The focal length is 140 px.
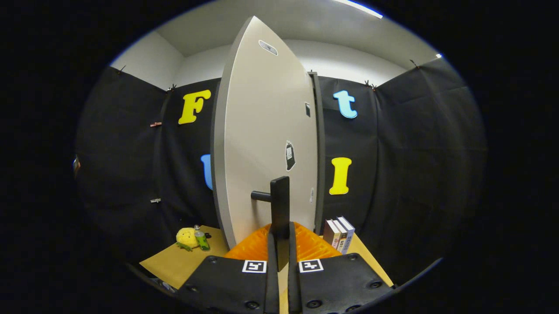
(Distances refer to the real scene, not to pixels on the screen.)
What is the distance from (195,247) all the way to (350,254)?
87.0 centimetres

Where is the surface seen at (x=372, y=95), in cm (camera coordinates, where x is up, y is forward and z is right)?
(64.4, 89.7, 75.3)

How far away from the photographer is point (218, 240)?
721mm

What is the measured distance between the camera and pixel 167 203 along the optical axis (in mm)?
803

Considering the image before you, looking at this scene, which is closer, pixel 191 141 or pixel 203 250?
pixel 203 250

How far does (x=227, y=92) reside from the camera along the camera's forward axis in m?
0.109

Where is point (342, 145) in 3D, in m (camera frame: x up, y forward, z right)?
(0.130, 0.903, 0.404)

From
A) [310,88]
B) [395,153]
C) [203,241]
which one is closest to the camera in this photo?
[310,88]

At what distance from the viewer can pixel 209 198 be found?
866 mm

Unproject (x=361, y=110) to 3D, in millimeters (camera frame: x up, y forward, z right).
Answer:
(456, 894, 600)

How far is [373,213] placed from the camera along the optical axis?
889 millimetres

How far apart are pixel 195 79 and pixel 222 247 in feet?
5.105

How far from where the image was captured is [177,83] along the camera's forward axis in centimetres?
90.9

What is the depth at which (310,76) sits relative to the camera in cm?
39.1

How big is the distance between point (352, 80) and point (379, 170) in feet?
2.854

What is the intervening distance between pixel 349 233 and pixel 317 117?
0.528 meters

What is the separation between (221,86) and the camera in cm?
11.0

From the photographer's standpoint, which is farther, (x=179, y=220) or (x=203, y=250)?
(x=179, y=220)

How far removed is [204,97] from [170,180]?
2.557 feet

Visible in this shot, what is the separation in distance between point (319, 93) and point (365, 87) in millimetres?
910

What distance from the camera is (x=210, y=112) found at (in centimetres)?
87.4

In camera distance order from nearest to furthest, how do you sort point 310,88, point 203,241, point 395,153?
point 310,88 < point 203,241 < point 395,153
